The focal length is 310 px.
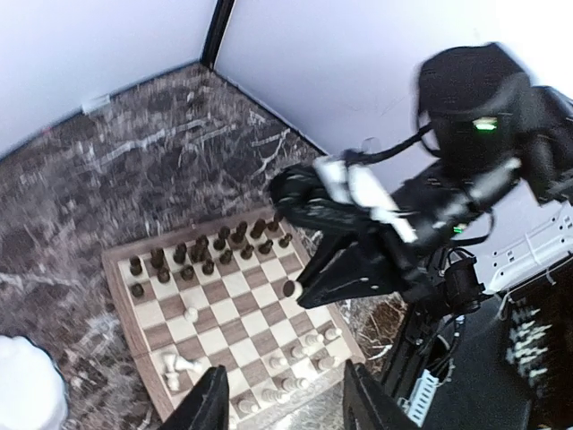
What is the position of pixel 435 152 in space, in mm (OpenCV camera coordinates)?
(104, -42, 182)

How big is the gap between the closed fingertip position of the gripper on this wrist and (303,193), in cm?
9.5

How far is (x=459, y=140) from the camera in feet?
0.48

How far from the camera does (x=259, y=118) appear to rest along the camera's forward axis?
2.127 ft

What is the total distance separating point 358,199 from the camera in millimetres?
160

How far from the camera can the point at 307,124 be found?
0.72 m

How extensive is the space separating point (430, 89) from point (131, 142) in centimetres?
49.2

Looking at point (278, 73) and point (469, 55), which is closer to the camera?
point (469, 55)

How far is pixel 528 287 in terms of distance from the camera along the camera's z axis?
0.57 meters

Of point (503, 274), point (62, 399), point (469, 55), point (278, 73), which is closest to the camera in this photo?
point (469, 55)

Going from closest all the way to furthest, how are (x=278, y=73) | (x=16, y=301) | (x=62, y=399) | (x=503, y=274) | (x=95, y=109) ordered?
(x=62, y=399) → (x=16, y=301) → (x=503, y=274) → (x=95, y=109) → (x=278, y=73)

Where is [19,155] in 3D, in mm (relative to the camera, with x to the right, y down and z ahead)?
(-446, -104, 390)

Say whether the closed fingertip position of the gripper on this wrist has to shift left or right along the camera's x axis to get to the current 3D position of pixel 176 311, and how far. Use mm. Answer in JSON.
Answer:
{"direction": "left", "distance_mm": 129}

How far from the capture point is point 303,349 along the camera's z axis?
385 millimetres

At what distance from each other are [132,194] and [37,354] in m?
0.28

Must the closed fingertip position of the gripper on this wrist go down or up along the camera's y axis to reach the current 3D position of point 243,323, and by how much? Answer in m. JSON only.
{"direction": "down", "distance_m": 0.085}

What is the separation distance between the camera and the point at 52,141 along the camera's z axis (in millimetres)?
429

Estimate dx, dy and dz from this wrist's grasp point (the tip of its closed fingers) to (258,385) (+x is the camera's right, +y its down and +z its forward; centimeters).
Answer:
(-2.8, 15.6, 24.9)

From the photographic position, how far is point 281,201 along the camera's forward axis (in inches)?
6.37

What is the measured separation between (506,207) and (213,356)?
0.64m

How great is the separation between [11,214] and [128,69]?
38.0cm

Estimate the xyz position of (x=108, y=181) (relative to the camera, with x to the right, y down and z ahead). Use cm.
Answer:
(-27.1, -5.6, 43.7)

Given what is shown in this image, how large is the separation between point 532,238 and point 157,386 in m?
0.54

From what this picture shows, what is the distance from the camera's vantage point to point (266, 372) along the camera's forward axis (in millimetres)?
355

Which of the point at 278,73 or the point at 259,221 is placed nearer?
the point at 259,221

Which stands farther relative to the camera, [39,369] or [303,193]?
[39,369]

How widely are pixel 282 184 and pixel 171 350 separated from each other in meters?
0.27
